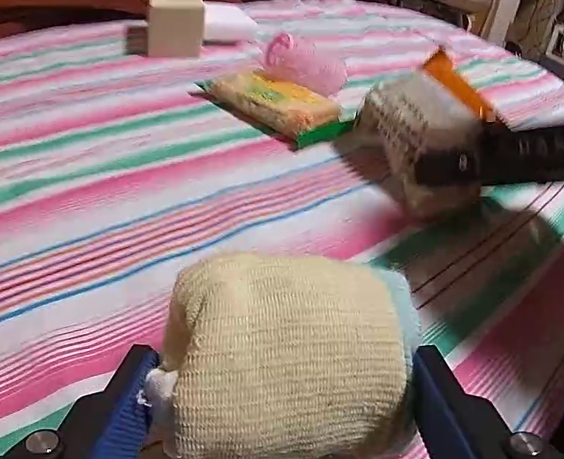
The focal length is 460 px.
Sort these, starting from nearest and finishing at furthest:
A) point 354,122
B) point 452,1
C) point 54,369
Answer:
point 54,369
point 354,122
point 452,1

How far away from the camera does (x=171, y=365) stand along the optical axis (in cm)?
11.3

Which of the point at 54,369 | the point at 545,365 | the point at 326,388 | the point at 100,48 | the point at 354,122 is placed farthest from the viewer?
the point at 100,48

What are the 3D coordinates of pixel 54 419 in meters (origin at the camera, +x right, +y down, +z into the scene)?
(-0.073, 0.061, 0.124)

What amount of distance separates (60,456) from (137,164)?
195mm

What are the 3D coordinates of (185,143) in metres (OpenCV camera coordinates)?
(-0.059, -0.052, 0.269)

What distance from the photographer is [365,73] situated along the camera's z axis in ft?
1.41

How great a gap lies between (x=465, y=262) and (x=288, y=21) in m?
0.43

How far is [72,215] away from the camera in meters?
0.20

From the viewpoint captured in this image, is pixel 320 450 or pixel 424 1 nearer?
pixel 320 450

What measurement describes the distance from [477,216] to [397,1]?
1.70 meters

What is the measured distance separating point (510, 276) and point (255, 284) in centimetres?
16.4

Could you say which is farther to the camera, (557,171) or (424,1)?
(424,1)

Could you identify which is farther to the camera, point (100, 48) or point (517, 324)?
point (100, 48)

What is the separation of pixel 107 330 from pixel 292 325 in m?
0.08

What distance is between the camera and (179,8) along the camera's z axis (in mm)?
358

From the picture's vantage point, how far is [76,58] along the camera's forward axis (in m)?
0.36

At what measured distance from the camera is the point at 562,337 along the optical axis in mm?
197

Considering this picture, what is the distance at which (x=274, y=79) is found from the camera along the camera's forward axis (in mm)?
327

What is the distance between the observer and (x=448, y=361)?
17.2cm

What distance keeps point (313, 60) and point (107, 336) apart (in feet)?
0.84

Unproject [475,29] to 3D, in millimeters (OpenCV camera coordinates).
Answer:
(939, -966, 1910)

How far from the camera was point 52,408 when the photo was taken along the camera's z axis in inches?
4.99
